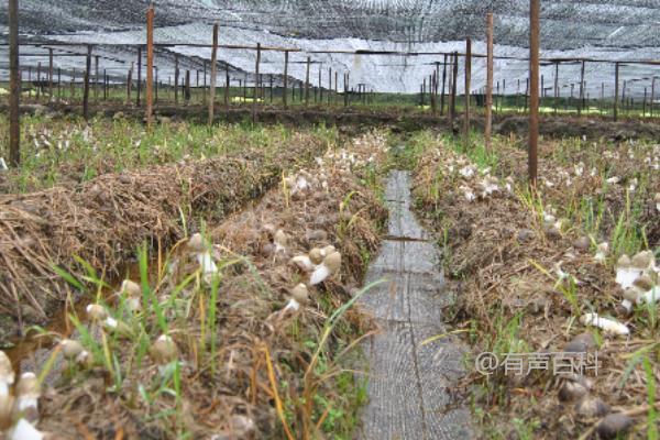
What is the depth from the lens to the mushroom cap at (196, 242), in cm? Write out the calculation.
Edge pixels: (186, 243), (207, 243)
Physical size parallel to the image plane ~ 7.3 cm
Apparent size = 207 - 186 = 21 px
Focal length ~ 640 px
Depth = focal length * physical size / apparent size = 640 * 7.3 / 21 = 222.5 cm
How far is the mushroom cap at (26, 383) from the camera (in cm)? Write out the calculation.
Edge pixels: (28, 371), (28, 395)
Physical size parallel to the image plane ~ 5.3 cm
Apparent size = 395 - 371 = 24 px
Depth = focal length * physical size / apparent size = 640 * 5.3 / 24 = 141.3 cm
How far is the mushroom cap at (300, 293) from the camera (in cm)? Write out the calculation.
Edge pixels: (300, 282), (300, 304)
Physical size parallel to the image plane ~ 7.6 cm
Apparent size = 304 - 282 = 22 px
Depth = focal length * physical size / apparent size = 640 * 7.6 / 22 = 221.1 cm
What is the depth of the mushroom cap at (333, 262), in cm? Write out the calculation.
Edge pixels: (325, 265), (340, 254)
Physical size parallel to the image plane ~ 7.0 cm
Apparent size = sqrt((340 - 325)**2 + (265 - 254)**2) = 19 px
Depth = focal length * physical size / apparent size = 640 * 7.0 / 19 = 235.8 cm
